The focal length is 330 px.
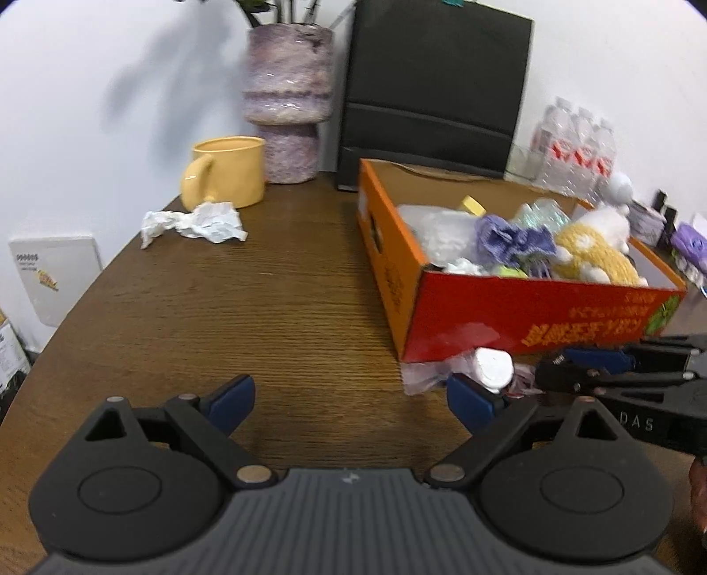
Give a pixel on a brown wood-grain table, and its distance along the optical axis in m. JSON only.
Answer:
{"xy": [221, 319], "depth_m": 0.223}

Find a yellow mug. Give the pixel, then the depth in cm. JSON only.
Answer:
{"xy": [230, 173], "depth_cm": 34.7}

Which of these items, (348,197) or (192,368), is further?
(348,197)

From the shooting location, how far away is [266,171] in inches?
17.67

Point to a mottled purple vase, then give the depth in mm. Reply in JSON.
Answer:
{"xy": [287, 102], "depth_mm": 378}

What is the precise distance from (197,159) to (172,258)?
0.391ft

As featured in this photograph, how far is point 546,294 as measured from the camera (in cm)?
17.9

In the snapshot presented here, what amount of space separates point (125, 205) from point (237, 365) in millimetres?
607

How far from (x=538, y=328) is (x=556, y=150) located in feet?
1.54

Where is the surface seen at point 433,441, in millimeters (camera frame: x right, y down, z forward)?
(44, 78, 163)

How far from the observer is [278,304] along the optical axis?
9.58 inches

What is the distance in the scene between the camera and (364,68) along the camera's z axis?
0.36 m

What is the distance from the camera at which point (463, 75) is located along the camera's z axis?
1.208 ft

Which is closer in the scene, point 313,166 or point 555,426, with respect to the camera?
point 555,426

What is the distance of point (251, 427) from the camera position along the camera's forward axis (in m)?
0.16

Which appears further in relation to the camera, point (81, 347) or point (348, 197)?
point (348, 197)

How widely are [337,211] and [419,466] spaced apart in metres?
0.31

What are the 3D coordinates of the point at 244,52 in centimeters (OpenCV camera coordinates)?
(-18.2, -40.9, 42.3)

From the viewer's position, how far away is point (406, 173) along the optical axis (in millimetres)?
353

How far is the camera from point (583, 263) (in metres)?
0.25
